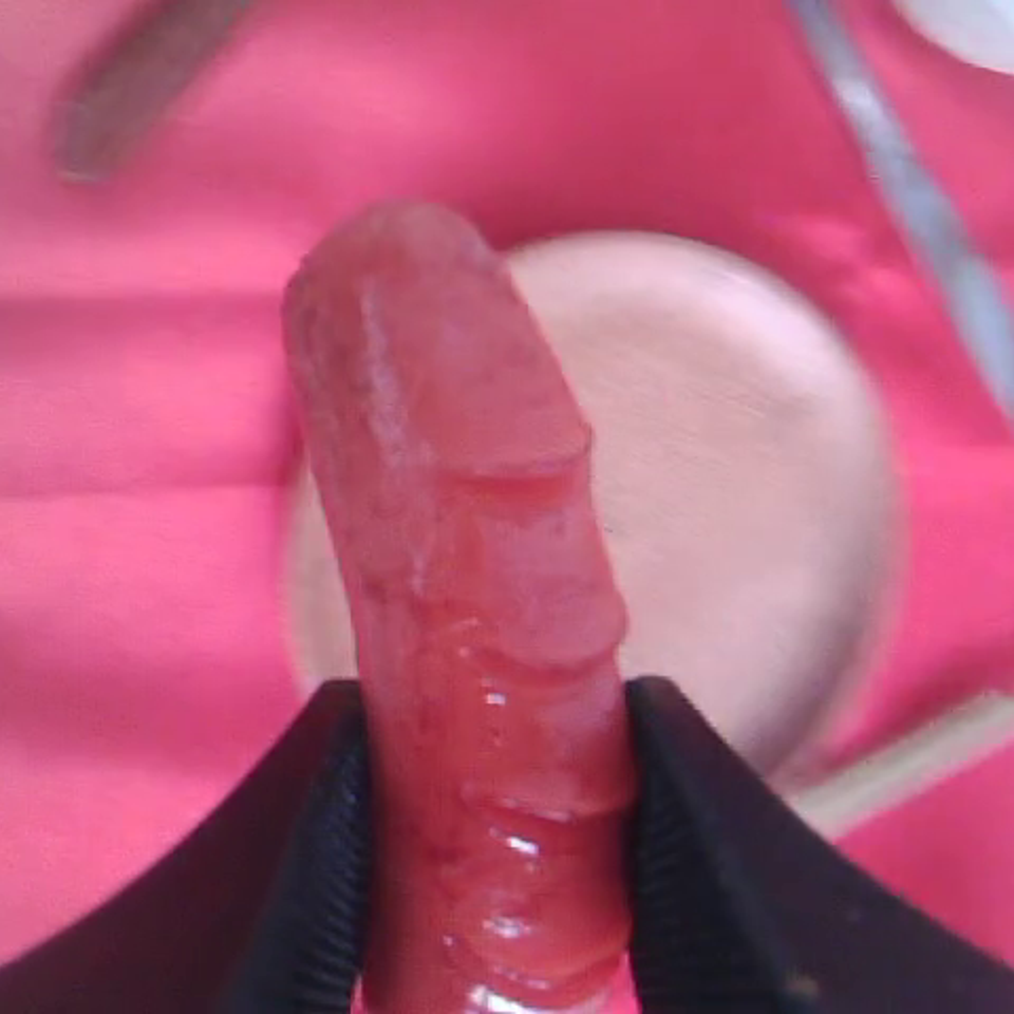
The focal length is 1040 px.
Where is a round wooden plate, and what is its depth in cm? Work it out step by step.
Pixel: (746, 486)
Endpoints: (668, 236), (806, 739)
Span in pixels = sqrt((806 - 668)^2 + (739 - 236)^2) = 522 px
Actual span: about 12.7 cm
Depth = focal length * actual span / span in pixels = 1040 * 12.7 / 522 = 25.3 cm
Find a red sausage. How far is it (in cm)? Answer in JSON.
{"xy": [451, 531], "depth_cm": 9.8}
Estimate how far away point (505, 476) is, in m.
0.10
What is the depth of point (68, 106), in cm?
20.5
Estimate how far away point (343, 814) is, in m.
0.09
